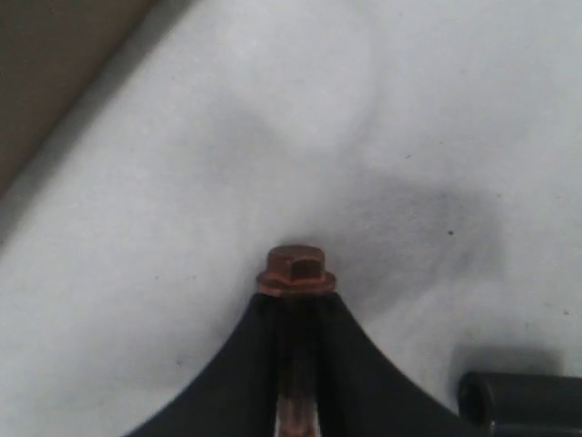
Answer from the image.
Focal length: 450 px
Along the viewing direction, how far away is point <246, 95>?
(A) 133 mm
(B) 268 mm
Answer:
(A)
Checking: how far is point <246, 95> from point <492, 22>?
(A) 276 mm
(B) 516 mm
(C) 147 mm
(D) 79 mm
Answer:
(D)
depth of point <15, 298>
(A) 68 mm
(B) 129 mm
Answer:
(B)
